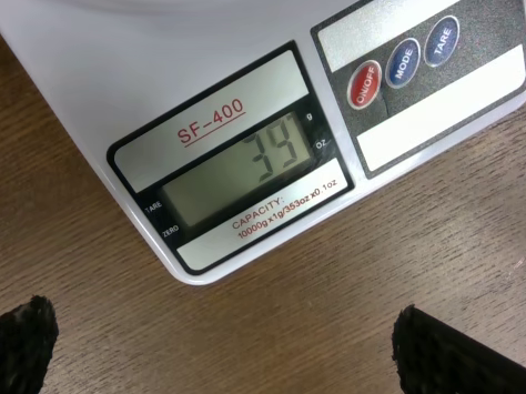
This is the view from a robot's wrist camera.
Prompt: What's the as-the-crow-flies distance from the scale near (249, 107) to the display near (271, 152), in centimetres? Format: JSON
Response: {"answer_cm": 1.7}

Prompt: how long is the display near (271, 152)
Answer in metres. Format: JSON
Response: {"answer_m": 0.050}

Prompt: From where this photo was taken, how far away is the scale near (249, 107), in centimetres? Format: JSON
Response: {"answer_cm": 11.4}

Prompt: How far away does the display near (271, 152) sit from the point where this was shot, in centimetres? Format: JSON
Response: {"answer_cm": 12.1}

